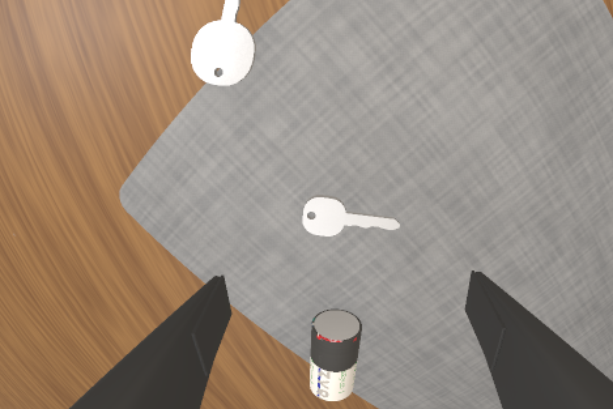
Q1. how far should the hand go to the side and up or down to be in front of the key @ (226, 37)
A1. 49 millimeters left / 87 millimeters up

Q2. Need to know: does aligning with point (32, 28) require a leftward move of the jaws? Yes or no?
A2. yes

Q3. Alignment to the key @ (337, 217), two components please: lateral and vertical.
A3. 4 millimeters left / 5 millimeters up

